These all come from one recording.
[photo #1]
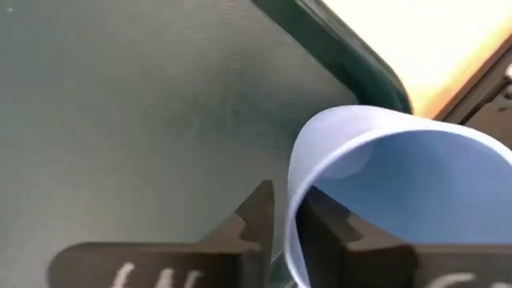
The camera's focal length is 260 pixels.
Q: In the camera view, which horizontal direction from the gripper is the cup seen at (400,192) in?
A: Right
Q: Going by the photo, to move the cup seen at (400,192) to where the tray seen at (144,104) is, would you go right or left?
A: Left
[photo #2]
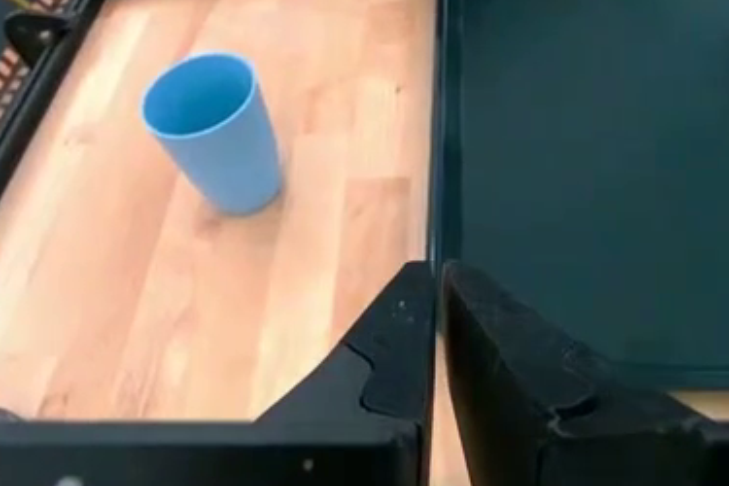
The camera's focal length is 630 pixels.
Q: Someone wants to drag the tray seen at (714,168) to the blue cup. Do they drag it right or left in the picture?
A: Left
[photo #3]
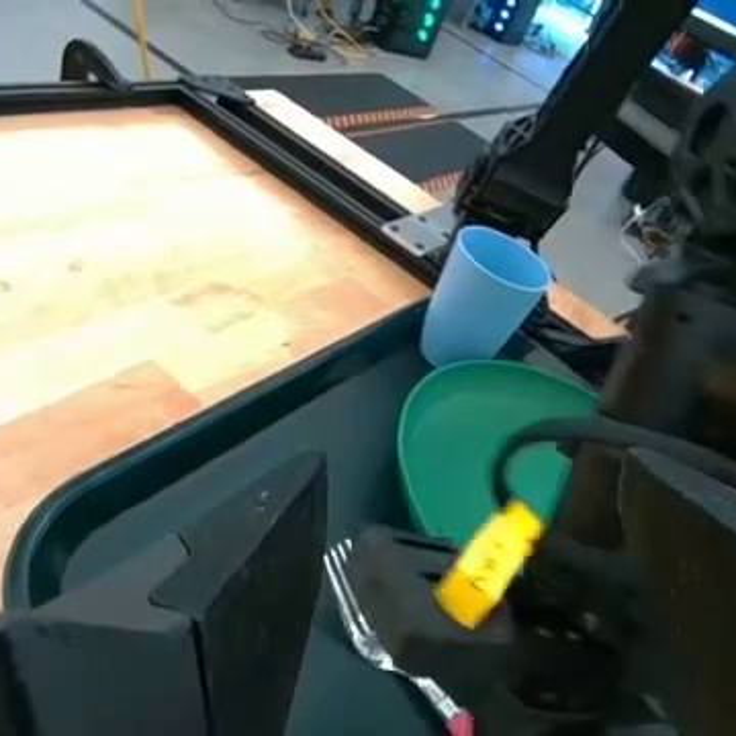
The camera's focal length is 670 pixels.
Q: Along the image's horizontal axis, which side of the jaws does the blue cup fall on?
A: Right
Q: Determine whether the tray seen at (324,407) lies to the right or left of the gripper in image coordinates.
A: Left
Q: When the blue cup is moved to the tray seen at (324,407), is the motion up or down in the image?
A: Down
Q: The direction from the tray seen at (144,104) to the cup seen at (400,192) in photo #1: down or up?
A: Down
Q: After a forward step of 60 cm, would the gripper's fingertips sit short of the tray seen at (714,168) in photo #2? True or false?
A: False
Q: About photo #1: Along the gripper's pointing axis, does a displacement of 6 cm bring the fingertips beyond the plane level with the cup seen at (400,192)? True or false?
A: True
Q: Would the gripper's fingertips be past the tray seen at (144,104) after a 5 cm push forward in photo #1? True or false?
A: False
